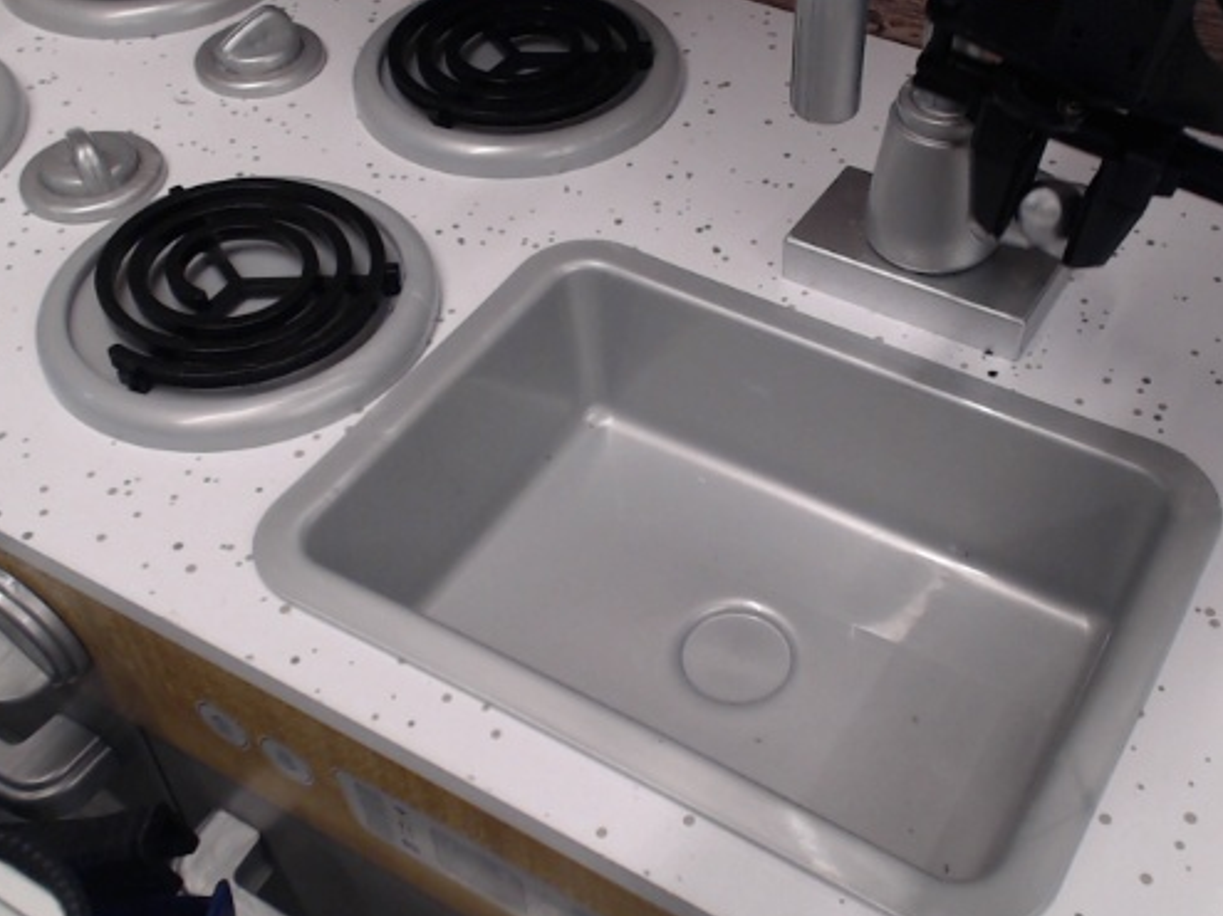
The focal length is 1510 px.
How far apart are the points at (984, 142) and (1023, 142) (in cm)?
1.2
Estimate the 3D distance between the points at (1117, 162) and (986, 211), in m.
0.050
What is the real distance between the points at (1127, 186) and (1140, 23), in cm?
5.1
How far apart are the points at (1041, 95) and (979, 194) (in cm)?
3.6
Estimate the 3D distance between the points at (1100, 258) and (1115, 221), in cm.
1.7
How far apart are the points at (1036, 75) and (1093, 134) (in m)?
0.023
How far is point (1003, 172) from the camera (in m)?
0.434
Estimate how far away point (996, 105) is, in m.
0.418
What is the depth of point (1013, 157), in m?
0.428
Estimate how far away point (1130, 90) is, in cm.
39.5
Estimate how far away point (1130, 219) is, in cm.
42.3
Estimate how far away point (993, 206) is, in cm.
44.7
